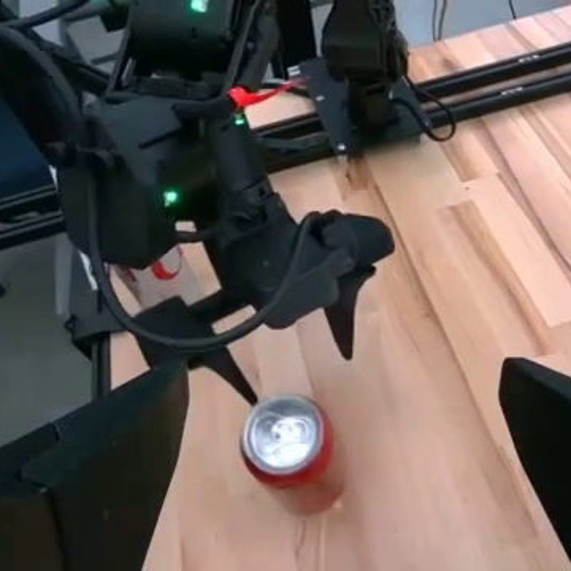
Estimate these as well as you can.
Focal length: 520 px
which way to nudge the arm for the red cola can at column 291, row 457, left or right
left
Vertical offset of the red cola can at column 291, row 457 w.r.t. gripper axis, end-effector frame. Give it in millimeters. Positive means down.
159
